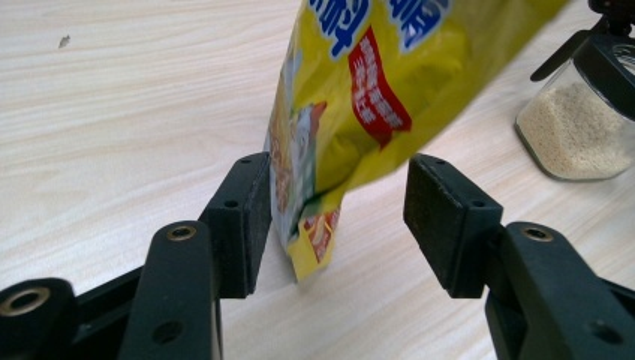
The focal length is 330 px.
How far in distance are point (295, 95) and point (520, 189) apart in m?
0.209

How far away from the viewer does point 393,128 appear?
80mm

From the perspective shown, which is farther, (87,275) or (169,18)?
(169,18)

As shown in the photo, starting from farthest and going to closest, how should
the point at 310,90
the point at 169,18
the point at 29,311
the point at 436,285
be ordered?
the point at 169,18 → the point at 436,285 → the point at 310,90 → the point at 29,311

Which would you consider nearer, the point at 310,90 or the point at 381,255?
the point at 310,90

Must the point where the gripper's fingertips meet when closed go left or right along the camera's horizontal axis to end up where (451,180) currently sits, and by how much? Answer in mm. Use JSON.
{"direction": "right", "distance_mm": 27}

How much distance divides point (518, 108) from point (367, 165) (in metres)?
0.285

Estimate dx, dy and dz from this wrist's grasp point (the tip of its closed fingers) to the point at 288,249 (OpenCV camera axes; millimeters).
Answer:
(-22, 27, 22)

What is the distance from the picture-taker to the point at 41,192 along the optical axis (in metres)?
0.176

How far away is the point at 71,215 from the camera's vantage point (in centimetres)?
17.2

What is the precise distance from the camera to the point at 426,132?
74mm

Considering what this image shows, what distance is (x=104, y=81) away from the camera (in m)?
0.230

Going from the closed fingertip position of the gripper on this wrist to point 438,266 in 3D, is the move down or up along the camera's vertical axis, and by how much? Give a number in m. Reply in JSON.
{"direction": "down", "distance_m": 0.021}

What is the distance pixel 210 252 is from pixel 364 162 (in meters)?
0.046

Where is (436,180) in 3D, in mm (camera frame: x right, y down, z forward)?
(33, 0, 89)

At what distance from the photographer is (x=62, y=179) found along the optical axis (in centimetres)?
18.3

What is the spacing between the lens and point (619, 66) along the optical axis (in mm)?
208

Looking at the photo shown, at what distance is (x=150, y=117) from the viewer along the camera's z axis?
0.718 feet

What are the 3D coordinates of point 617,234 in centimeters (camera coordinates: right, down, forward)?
(22.0, 4.0, 23.7)

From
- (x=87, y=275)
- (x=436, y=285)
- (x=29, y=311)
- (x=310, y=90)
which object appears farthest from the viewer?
(x=436, y=285)

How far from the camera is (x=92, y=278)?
157 mm

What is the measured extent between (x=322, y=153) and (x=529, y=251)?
58mm

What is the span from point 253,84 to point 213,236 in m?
0.201

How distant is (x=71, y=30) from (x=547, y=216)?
0.389 m

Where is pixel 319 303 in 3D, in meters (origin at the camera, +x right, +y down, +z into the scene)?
(0.001, 0.065, 0.170)

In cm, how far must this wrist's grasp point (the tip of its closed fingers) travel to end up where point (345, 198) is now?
10.1

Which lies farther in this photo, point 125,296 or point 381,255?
point 381,255
